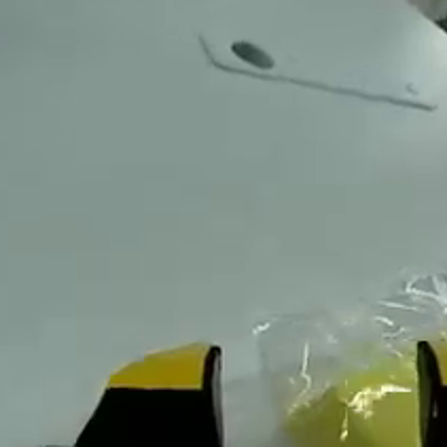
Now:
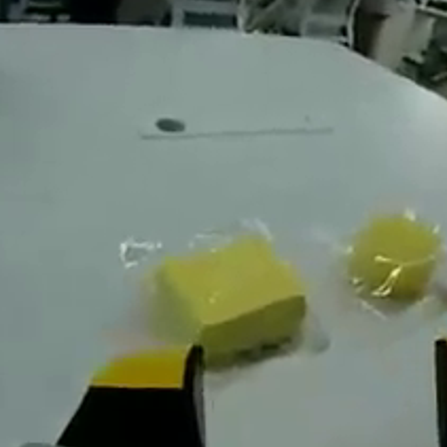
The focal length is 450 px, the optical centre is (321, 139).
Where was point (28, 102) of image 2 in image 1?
out of view
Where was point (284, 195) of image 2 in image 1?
[414, 206]
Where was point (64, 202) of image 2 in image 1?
[97, 169]
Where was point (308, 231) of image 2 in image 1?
out of view
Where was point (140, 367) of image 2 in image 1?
on the gripper
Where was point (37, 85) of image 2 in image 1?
out of view
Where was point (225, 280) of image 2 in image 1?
hidden
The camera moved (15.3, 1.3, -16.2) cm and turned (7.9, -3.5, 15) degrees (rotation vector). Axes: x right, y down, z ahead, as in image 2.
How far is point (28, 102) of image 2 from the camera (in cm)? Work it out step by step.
Same point in image 1: out of view, so can't triangulate
Depth by eye ≈ 53.4 cm
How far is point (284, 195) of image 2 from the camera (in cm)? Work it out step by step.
Same point in image 1: (414, 206)
Lens distortion: small
With the camera's turn undone = (414, 206) rotated by (-7.9, 3.5, -15) degrees = (469, 240)
Shift in x = 469 − 284 = 185 px
Pixels from centre = 469 − 321 = 148 px
Depth = (focal length × move right − pixels from centre × move ahead) ÷ shift = (450 × 15.3 − 148 × (-16.2)) ÷ 185 = (6885 − (-2397.6)) ÷ 185 = 9282.6 ÷ 185 = 50.2 cm
